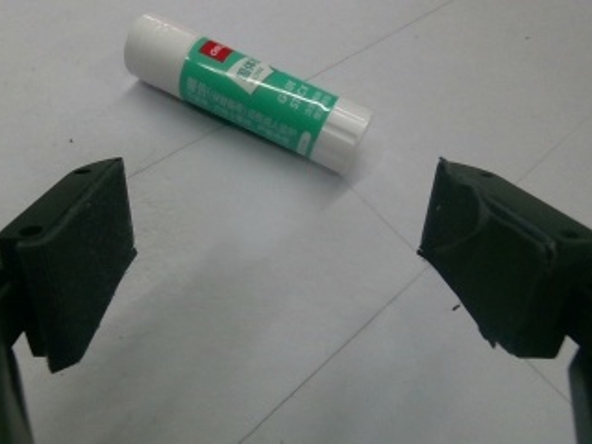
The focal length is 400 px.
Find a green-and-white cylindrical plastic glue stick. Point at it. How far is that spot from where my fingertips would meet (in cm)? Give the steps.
Where the fingertips would meet: pixel (269, 204), depth ≈ 10.8 cm
Green-and-white cylindrical plastic glue stick: pixel (211, 76), depth ≈ 14.6 cm
Ahead = object depth − fingertip depth = 14.6 − 10.8 = 3.8 cm
Right of the fingertips ≈ -1.9 cm
Down from the fingertips ≈ -4.8 cm
Total distance = √(ahead² + right² + down²) = √(3.8² + (-1.9)² + (-4.8)²) = 6.4 cm
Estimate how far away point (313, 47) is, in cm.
19.1
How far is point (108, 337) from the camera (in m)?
0.12
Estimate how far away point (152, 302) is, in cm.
12.7
